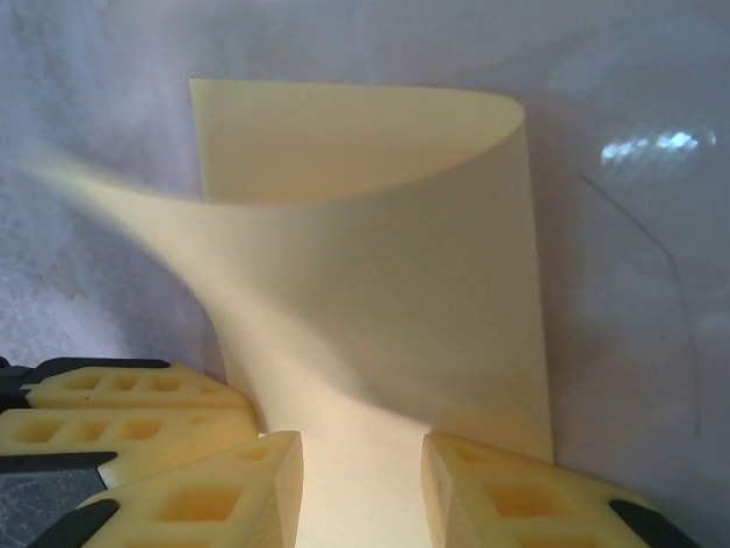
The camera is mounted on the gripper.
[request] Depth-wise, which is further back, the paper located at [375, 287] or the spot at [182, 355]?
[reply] The spot at [182, 355].
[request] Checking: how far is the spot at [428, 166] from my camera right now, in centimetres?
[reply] 7.0 centimetres.
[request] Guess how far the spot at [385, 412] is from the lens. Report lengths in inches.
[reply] 3.6 inches.
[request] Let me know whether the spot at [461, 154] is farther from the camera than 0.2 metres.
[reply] No.
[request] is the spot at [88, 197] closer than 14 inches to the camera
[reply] Yes.
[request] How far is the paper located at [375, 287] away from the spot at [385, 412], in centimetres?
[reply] 2.7 centimetres.
